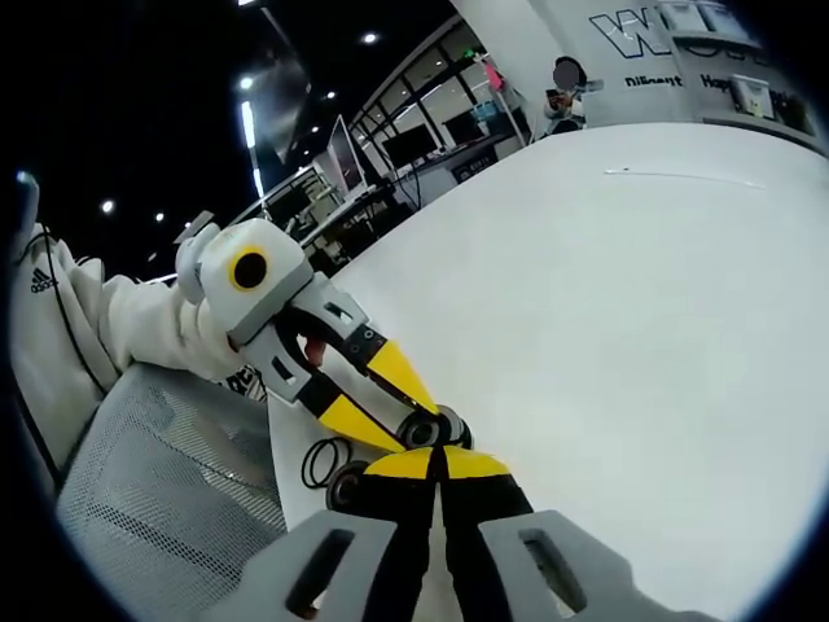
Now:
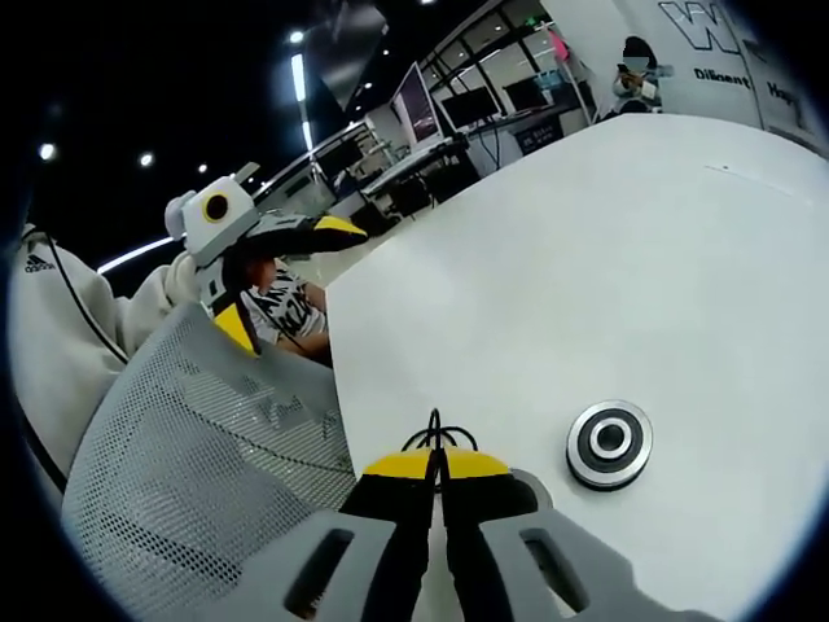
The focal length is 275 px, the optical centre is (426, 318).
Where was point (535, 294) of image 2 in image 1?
[407, 324]
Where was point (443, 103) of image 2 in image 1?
[384, 144]
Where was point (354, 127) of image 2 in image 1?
[303, 172]
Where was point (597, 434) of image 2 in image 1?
[411, 427]
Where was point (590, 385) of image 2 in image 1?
[430, 392]
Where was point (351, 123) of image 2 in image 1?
[300, 169]
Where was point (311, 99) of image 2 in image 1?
[259, 146]
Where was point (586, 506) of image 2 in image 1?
hidden
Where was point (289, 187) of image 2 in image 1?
hidden
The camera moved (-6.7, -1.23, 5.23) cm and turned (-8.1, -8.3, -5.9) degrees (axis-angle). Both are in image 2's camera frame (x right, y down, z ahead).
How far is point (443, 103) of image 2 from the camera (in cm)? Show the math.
In image 1: (384, 144)
Lens distortion: too large to triangulate
Estimated depth ≈ 204.6 cm
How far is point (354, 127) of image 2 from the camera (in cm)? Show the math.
In image 1: (303, 172)
Lens distortion: too large to triangulate
Estimated depth ≈ 429.2 cm
